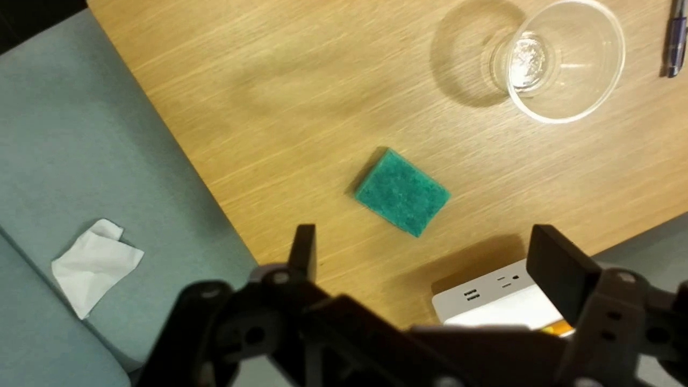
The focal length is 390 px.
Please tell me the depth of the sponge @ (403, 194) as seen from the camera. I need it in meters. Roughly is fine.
0.41 meters
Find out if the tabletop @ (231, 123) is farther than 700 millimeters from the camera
no
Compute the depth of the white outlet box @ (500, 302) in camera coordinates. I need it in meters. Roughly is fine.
0.39 meters
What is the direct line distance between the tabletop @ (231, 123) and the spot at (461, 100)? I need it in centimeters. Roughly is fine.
23 centimeters
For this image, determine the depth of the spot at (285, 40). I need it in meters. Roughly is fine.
0.37 meters
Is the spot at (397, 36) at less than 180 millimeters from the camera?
no
